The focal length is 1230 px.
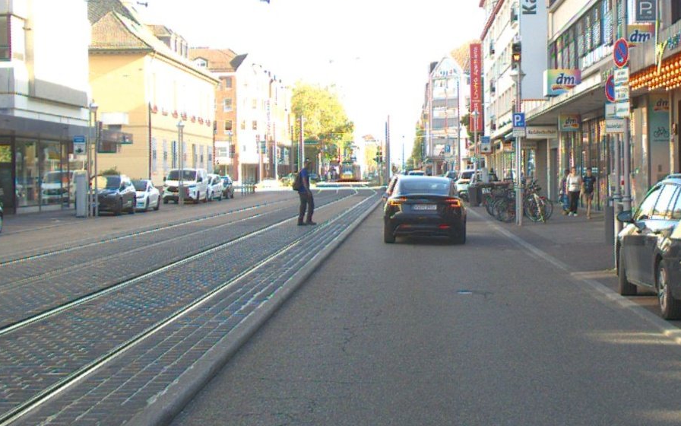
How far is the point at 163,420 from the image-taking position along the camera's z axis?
7424mm

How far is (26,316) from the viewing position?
13.4 metres

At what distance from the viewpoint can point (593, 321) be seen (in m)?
12.8

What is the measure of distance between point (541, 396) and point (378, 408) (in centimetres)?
121

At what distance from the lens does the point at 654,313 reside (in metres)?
13.1

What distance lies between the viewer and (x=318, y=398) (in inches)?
335

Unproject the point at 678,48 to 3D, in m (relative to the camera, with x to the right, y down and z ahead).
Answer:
(6.07, -2.82, 21.62)

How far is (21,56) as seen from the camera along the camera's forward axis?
54.7m

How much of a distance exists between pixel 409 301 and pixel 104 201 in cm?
3889

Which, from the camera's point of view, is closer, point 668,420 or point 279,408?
point 668,420

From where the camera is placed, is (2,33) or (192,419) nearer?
(192,419)

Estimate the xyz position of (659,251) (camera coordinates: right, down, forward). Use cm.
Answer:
(344, 40, 1306)

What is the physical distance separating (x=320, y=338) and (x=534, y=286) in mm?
5910

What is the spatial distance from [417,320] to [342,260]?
8.80 metres

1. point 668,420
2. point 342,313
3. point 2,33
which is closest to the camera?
point 668,420

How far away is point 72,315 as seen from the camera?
13.5 metres

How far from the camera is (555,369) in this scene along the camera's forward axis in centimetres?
972

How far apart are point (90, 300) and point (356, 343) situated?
477 cm

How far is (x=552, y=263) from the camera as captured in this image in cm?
2132

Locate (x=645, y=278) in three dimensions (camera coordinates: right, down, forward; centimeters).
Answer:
(355, 74, 1410)

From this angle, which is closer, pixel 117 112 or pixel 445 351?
pixel 445 351

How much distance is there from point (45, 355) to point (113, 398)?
8.03ft

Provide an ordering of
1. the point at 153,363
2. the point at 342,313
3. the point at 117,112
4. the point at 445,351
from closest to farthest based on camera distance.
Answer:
the point at 153,363 → the point at 445,351 → the point at 342,313 → the point at 117,112
